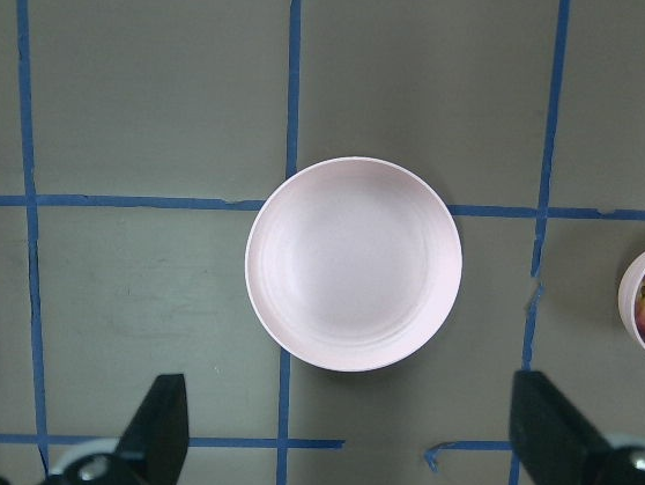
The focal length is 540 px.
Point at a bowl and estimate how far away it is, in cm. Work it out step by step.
Location: (354, 245)
Edge pixels: (245, 264), (461, 264)
Size in the image = 461 - 245 = 216 px
Physical size ≈ 19.7 cm
Depth = focal length × physical size / size in the image = 540 × 19.7 / 216 = 49.2 cm
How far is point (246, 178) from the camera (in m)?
0.501
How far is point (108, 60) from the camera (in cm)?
47.9
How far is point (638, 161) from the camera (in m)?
0.511
